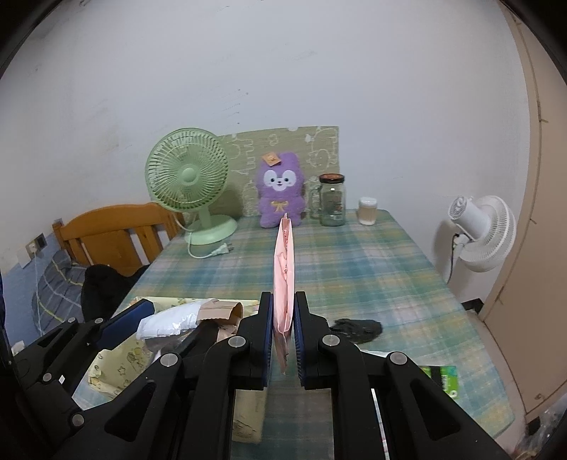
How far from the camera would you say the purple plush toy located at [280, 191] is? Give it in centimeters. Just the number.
59.8
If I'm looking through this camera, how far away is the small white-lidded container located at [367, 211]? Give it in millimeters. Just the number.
589
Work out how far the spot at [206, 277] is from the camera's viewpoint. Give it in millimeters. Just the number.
464
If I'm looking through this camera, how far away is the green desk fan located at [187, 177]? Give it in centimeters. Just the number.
46.2
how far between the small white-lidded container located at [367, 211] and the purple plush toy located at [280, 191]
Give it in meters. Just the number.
0.254
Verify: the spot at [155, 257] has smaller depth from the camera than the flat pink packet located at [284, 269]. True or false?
False.
